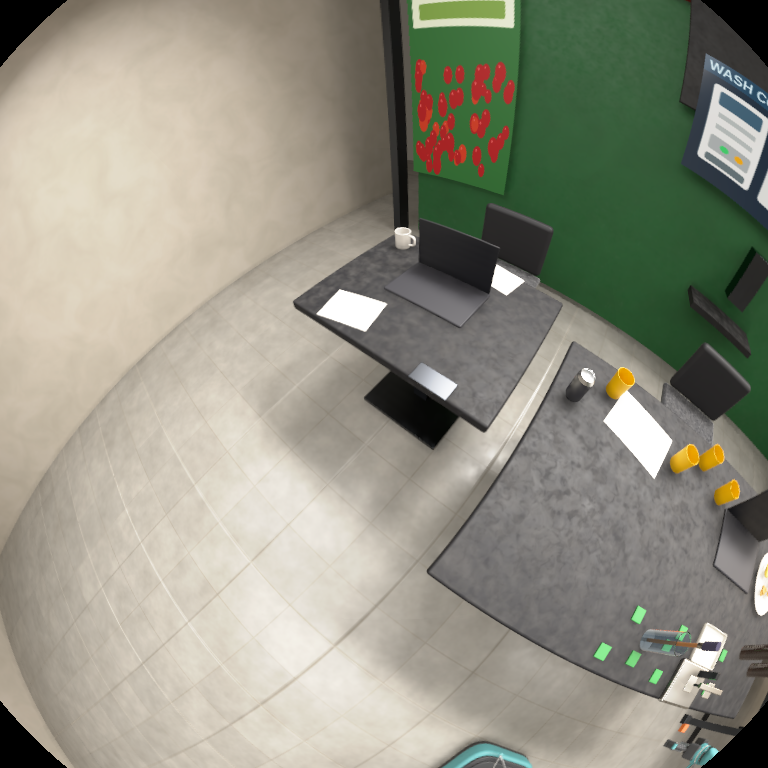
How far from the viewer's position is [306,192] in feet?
8.404

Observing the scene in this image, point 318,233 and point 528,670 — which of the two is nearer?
point 528,670

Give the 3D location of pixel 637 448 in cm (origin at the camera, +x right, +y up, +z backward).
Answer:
(82.9, -21.1, -71.9)

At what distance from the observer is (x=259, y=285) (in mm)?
2466

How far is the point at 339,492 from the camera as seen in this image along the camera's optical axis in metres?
1.457

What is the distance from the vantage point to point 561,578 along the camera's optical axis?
1.840ft

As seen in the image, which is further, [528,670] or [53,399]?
[53,399]

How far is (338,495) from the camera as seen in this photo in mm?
1449

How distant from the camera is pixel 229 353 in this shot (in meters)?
2.034

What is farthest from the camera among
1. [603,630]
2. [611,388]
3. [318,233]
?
[318,233]

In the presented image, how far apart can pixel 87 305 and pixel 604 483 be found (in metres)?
3.180

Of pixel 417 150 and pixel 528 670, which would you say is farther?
pixel 417 150

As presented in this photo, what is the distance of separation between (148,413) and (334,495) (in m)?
1.610

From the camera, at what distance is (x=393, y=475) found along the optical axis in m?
1.493

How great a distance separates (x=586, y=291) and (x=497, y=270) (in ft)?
4.436

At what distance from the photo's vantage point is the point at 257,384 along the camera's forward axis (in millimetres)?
1860

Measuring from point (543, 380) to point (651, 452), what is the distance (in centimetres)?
108.0

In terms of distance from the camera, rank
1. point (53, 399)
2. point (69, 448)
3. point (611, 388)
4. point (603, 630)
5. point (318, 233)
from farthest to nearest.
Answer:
point (318, 233), point (69, 448), point (53, 399), point (611, 388), point (603, 630)

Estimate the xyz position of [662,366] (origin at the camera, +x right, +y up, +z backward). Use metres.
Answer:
(2.318, 0.146, -1.733)

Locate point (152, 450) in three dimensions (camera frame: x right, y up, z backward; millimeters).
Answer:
(-1608, -462, -1616)

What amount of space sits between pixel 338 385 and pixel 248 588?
1.286 metres

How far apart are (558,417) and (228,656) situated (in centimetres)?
187.8

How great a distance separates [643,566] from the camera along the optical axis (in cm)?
52.0
